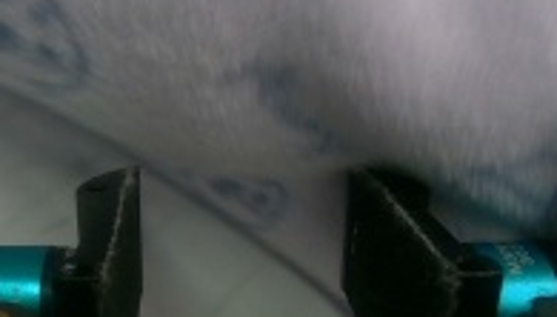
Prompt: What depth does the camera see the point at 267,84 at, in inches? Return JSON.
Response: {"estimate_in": 4.2}

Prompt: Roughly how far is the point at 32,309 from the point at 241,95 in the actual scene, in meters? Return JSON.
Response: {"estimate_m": 0.053}

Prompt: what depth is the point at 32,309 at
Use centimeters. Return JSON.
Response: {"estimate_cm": 6.7}

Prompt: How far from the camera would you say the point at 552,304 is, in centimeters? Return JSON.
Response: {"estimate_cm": 7.4}

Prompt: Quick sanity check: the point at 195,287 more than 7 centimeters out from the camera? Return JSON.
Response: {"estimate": true}

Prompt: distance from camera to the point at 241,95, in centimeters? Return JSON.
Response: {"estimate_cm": 10.7}

